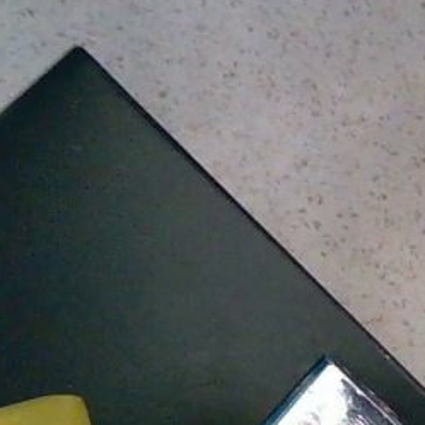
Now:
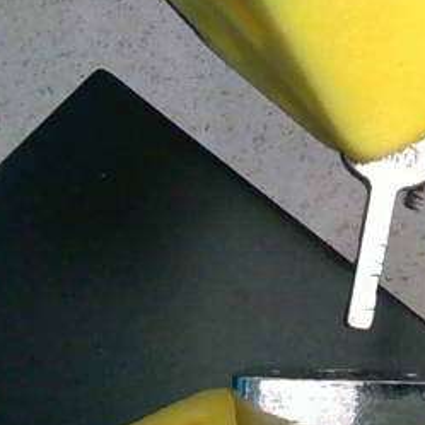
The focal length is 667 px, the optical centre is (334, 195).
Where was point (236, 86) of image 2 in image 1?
[210, 22]
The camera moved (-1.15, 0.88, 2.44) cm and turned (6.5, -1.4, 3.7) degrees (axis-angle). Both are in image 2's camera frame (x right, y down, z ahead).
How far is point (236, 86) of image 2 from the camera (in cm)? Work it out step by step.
Match in image 1: (210, 22)
Lens distortion: small
Without the rotation = (210, 22) rotated by (-6.5, 1.4, -3.7) degrees = (221, 109)
Parallax in y = 109 − 86 = 23 px
Pixels from centre = 109 − 195 = -86 px
Depth = (focal length × move down − pixels from centre × move ahead) ÷ parallax = (667 × 0.88 − (-86) × 2.44) ÷ 23 = (586.96 − (-209.84)) ÷ 23 = 796.8 ÷ 23 = 34.6 cm
